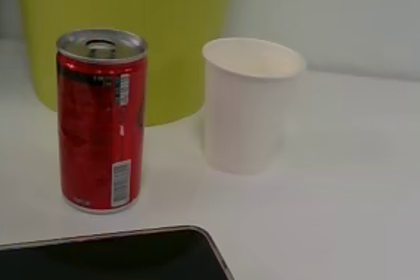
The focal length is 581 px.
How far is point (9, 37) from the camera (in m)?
0.604
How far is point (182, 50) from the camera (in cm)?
44.9
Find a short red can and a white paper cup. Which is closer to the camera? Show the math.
Short red can: pixel (100, 122), depth ≈ 33.4 cm
White paper cup: pixel (249, 104), depth ≈ 38.7 cm
Depths: 33.4 < 38.7
Closer to the camera: short red can
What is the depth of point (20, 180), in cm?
39.6
